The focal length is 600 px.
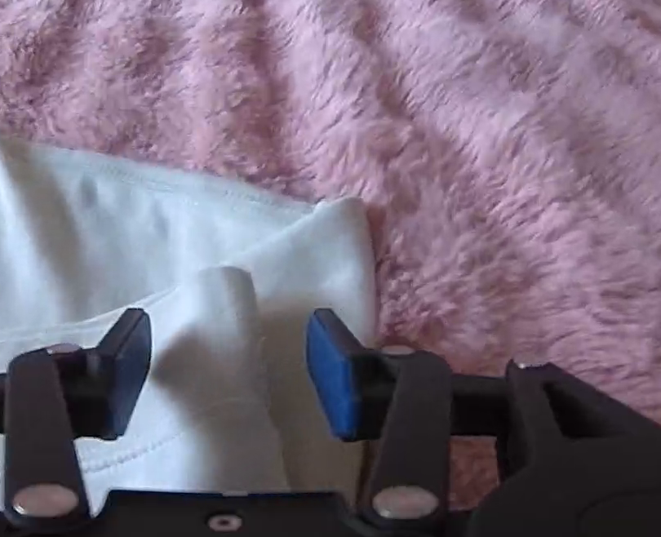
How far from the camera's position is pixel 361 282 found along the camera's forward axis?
185 mm

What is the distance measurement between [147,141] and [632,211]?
8.13 inches

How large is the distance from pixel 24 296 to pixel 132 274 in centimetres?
4.0

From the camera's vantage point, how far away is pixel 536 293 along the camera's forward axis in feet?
0.610

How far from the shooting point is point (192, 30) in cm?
32.9

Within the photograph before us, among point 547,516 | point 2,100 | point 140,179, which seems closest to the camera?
point 547,516

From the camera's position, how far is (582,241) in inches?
7.74

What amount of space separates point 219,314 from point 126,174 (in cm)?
11.4

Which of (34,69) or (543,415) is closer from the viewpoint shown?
(543,415)

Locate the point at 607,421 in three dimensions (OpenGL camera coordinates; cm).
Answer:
(4.0, -2.2, -7.8)

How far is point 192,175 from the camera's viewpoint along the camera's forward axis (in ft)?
0.761

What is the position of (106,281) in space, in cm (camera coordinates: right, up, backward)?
(-7.7, -0.6, -19.9)

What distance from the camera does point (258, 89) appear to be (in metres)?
0.284

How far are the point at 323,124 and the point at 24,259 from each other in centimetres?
13.5

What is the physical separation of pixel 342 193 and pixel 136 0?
0.809 ft

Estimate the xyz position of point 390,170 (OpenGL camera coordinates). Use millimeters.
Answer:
(23, 37, -227)

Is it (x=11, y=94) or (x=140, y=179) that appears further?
(x=11, y=94)

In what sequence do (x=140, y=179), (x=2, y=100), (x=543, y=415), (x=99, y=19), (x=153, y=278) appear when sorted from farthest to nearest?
1. (x=99, y=19)
2. (x=2, y=100)
3. (x=140, y=179)
4. (x=153, y=278)
5. (x=543, y=415)

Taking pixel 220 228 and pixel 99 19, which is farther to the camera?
pixel 99 19

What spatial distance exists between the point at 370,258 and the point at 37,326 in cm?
11.1

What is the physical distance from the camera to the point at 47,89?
291mm

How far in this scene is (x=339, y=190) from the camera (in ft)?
0.729

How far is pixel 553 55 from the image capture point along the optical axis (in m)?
0.289
